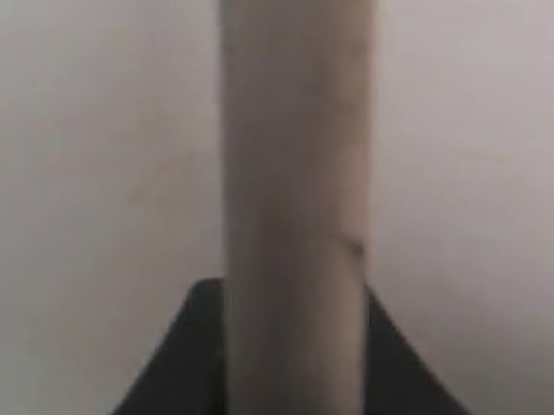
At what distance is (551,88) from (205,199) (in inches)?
3.12

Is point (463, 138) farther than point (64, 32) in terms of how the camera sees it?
No

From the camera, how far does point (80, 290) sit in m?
0.23

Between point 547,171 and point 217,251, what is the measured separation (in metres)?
0.08

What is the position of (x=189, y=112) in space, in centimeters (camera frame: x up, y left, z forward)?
(1.9, 1.7, 19.5)

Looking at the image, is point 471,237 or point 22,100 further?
point 22,100

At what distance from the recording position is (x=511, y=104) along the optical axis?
0.14 meters

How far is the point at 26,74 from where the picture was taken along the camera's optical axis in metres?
0.23

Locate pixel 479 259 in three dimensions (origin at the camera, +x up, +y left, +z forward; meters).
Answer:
(-0.008, -0.031, 0.154)

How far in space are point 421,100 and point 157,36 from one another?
0.07 m

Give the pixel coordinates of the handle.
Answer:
(294, 40)

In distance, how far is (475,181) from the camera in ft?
0.50

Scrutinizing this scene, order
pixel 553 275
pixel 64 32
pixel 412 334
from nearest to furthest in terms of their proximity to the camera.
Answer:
1. pixel 553 275
2. pixel 412 334
3. pixel 64 32

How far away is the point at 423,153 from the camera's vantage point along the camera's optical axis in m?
0.16

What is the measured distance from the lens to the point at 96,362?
0.23 meters

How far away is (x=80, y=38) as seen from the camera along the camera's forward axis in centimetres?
21.6

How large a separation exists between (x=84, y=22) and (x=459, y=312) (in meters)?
0.11

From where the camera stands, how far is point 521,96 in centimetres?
14.3
